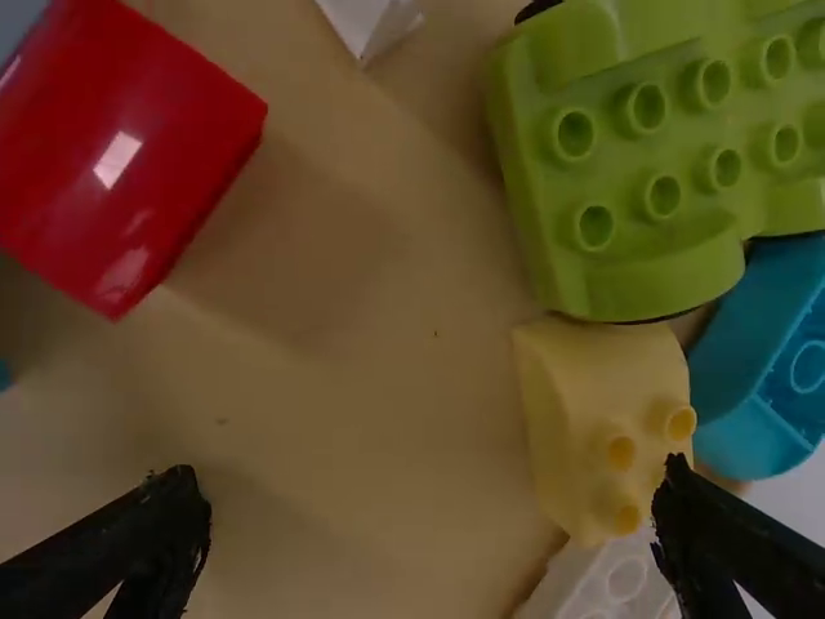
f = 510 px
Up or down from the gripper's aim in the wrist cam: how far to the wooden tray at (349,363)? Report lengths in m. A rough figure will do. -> Estimate: 0.02 m up.
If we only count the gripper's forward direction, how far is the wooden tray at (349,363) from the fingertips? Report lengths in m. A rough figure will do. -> About 0.02 m, forward only.
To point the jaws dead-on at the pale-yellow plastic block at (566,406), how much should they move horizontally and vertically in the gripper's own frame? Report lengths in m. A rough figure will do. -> 0.03 m right and 0.01 m up should do it.
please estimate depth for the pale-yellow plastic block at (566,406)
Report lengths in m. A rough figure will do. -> Depth: 0.10 m.
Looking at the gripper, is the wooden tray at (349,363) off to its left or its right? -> The wooden tray at (349,363)? left.
